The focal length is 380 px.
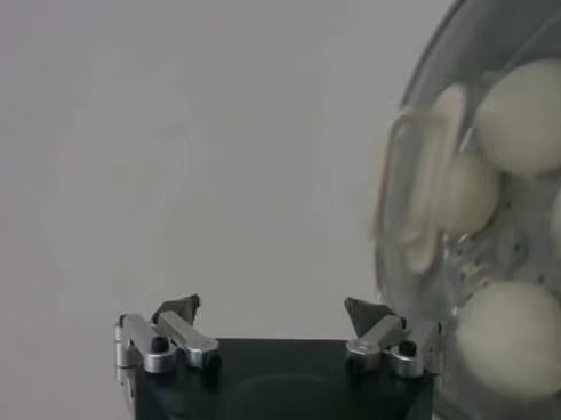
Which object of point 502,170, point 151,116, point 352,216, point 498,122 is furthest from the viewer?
point 352,216

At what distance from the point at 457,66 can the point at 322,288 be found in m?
0.36

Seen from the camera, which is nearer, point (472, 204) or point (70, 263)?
point (472, 204)

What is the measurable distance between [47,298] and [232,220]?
307 mm

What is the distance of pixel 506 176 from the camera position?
12.52 inches

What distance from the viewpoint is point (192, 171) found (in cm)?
52.0

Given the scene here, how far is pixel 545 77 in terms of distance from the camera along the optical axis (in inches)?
10.79

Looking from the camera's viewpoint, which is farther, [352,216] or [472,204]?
[352,216]

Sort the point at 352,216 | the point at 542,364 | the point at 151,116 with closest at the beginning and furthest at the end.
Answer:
1. the point at 542,364
2. the point at 151,116
3. the point at 352,216

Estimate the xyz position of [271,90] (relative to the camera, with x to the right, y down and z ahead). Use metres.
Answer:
(-0.013, -0.162, 0.512)

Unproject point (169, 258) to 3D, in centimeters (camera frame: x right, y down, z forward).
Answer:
(-16.2, 7.1, 54.0)

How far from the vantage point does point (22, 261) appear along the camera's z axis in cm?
53.7

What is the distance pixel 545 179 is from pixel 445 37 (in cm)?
13.4

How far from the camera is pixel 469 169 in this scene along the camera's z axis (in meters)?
0.32

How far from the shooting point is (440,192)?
337mm

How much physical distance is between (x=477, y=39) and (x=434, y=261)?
0.19 meters

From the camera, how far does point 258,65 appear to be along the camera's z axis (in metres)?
0.51

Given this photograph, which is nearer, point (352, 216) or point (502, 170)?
point (502, 170)

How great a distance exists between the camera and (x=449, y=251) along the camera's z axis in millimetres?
360

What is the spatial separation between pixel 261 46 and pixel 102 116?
0.24m

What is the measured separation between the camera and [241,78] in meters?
0.51

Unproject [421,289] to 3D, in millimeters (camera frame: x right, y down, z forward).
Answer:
(130, 74, 356)

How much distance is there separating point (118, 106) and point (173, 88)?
0.08 metres
